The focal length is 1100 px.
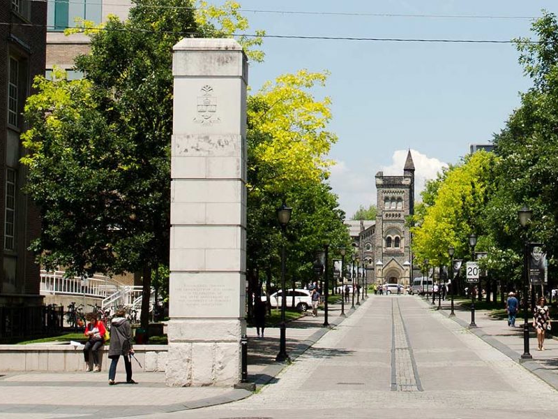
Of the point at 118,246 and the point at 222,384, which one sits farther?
the point at 118,246

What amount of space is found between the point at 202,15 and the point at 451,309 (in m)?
37.6

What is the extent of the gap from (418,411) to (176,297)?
5459 mm

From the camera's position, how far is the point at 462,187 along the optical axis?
222 ft

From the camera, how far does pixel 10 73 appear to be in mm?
36127

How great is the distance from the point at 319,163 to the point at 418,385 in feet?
53.7

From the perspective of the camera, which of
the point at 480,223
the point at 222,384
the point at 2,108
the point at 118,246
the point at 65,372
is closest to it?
the point at 222,384

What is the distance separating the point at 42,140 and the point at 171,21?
4454 millimetres

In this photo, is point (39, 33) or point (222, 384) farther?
point (39, 33)

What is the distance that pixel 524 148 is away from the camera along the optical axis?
36.4 metres

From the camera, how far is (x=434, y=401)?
16982 millimetres

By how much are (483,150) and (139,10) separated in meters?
44.4

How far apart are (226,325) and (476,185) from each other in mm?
49182

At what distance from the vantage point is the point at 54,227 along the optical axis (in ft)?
88.0

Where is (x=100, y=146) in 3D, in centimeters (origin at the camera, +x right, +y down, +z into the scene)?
(-414, -146, 2641)

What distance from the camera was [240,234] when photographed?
19359 mm

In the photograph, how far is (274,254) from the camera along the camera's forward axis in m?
39.9

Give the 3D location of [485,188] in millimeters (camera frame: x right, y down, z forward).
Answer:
(12168, -1254, 64150)

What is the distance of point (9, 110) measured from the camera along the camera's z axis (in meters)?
35.7

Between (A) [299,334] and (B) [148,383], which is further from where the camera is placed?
(A) [299,334]

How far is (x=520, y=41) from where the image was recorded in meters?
25.1

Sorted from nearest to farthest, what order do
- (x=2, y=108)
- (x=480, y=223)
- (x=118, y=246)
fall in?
(x=118, y=246), (x=2, y=108), (x=480, y=223)

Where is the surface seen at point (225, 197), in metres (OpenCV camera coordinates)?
(-0.91, -0.20, 19.35)
